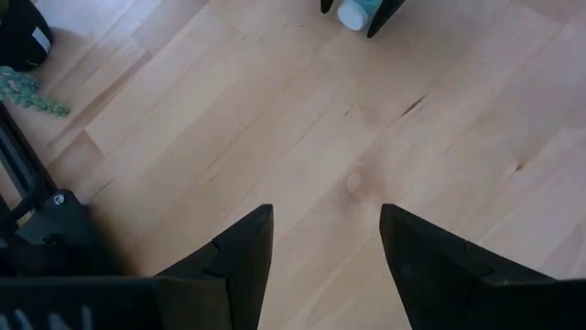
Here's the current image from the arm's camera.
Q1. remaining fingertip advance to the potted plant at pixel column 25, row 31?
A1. 0.253 m

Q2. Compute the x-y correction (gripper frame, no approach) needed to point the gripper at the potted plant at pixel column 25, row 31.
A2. left 0.304 m, up 0.086 m

